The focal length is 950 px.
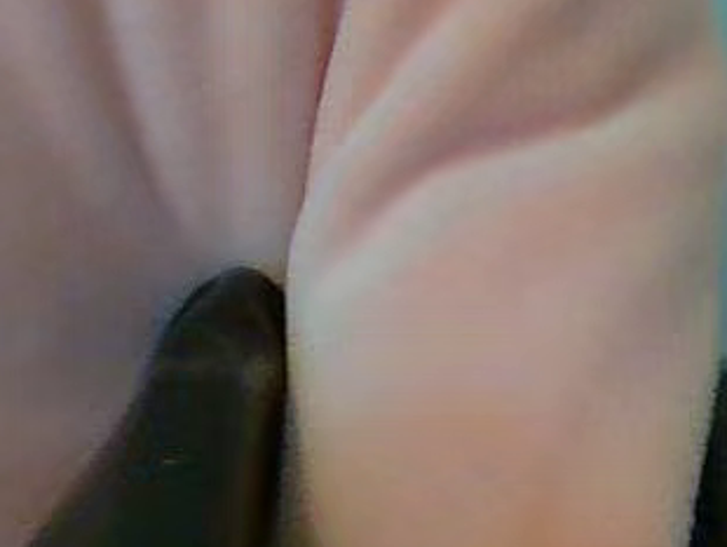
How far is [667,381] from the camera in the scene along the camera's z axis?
0.074 metres

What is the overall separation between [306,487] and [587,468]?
0.071 feet

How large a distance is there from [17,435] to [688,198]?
0.061 metres

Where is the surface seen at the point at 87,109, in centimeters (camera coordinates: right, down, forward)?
(-2.6, -1.5, 8.8)

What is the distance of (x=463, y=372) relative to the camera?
76mm

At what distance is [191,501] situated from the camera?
2.62 inches

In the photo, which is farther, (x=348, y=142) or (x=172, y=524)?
(x=348, y=142)

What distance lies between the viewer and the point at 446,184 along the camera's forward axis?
0.082 meters

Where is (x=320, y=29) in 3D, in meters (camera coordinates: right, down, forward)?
(-0.004, -0.023, 0.088)

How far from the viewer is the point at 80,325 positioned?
0.291 feet

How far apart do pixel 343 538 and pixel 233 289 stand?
0.026 m

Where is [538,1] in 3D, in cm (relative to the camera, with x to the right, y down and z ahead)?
(1.5, -2.3, 8.1)

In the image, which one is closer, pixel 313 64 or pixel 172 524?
pixel 172 524

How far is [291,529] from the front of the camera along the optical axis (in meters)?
0.073

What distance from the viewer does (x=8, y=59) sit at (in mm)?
84

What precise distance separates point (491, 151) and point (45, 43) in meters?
0.041

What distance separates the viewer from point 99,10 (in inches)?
3.40

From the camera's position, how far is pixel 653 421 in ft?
0.238

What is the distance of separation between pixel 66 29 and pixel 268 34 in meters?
0.018

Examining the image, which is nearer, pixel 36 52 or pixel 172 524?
pixel 172 524
